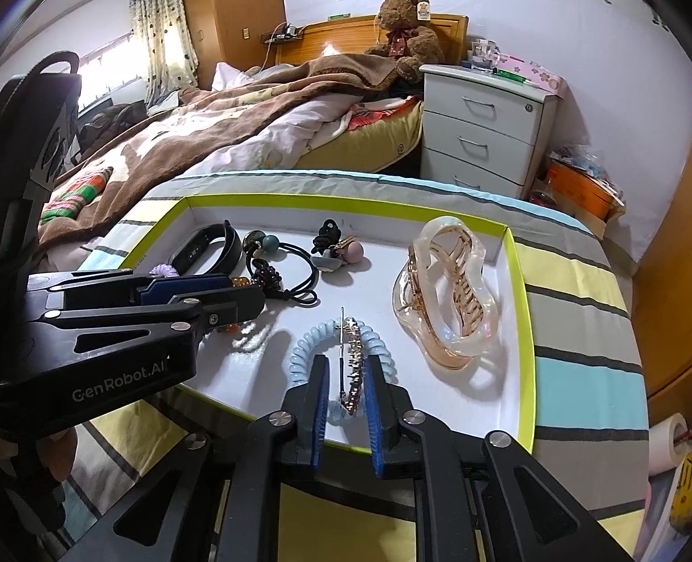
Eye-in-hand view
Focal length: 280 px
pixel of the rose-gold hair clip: (352, 361)
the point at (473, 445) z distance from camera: 0.062 meters.
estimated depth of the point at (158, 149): 0.579 meters.
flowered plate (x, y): Flowered plate not found.
